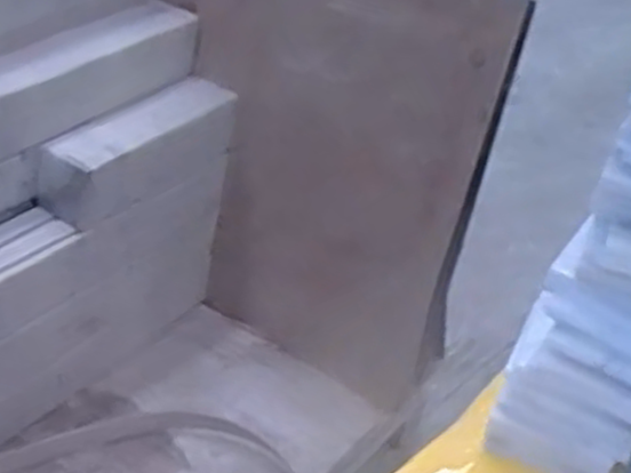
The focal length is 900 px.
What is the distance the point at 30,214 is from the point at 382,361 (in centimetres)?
61.9

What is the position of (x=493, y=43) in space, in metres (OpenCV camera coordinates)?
(0.240, -0.261, 1.251)

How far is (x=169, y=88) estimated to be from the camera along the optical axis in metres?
1.503

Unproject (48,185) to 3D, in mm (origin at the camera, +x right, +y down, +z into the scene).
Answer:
(-397, -76, 1318)

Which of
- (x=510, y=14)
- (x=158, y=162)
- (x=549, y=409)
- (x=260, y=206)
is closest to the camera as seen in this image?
(x=549, y=409)

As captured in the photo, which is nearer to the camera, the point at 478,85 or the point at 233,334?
the point at 478,85

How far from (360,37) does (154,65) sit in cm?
34.4

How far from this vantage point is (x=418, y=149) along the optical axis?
4.467ft

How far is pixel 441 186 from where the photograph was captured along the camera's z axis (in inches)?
53.87

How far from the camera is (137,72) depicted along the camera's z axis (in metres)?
1.431

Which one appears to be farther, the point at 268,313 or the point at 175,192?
the point at 268,313

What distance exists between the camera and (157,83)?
4.892ft

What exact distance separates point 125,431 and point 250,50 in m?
0.653

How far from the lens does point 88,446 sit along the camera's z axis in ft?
4.569

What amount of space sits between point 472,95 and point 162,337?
0.710 metres

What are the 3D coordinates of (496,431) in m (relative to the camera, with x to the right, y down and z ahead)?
(0.152, 0.164, 0.757)

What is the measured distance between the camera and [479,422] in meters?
0.768

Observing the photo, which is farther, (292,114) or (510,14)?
(292,114)

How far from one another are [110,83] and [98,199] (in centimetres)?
18.6

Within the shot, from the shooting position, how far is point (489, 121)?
1.314m

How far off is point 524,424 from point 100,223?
2.659ft

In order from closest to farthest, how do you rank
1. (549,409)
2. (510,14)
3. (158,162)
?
(549,409) < (510,14) < (158,162)

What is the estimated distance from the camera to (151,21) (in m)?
1.488
